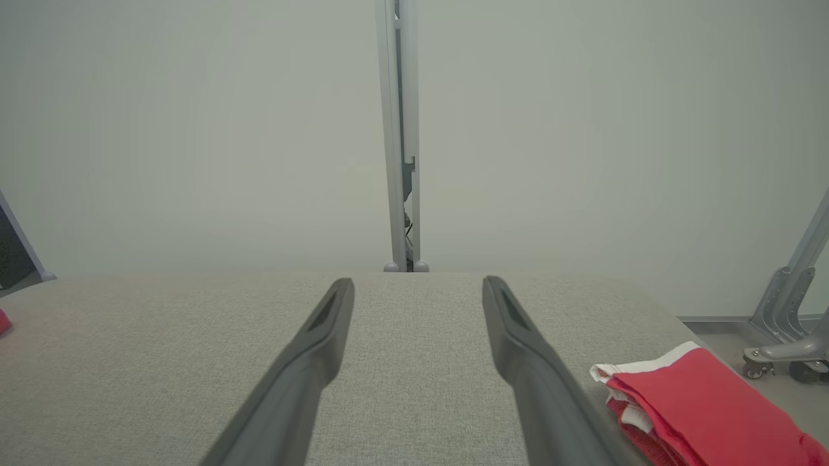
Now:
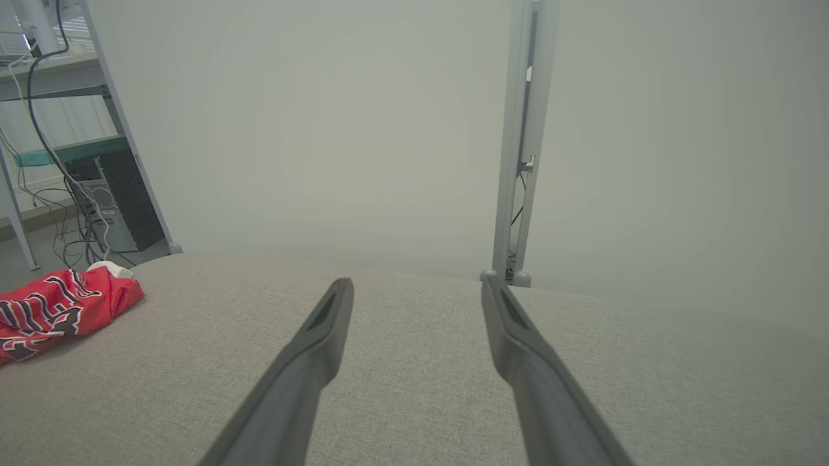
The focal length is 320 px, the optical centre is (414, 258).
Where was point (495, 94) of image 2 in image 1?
[372, 102]
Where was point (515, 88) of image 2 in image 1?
[390, 94]
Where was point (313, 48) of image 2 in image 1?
[188, 58]
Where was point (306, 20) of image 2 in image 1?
[177, 30]
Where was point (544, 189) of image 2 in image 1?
[427, 185]
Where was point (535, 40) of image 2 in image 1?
[401, 54]
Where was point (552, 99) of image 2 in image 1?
[422, 106]
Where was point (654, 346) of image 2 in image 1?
hidden
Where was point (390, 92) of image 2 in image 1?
[273, 101]
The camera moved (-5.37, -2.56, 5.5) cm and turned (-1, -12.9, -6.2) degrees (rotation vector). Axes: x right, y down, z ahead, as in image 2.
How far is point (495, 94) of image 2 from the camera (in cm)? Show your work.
Same point in image 1: (372, 102)
Lens distortion: small
With the camera's turn undone = (372, 102) rotated by (1, 12.9, 6.2) degrees = (462, 95)
Shift in x = 462 - 495 = -33 px
Pixels from centre = 462 - 414 = 48 px
Depth = (focal length * move right - pixels from centre * move ahead) / shift = (320 * (-5.37) - 48 * 5.5) / (-33) = (-1718.4 - 264) / (-33) = -1982.4 / (-33) = 60.1 cm
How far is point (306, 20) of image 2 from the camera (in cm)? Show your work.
Same point in image 1: (177, 30)
Lens distortion: too large to triangulate
Depth by eye: about 61.0 cm
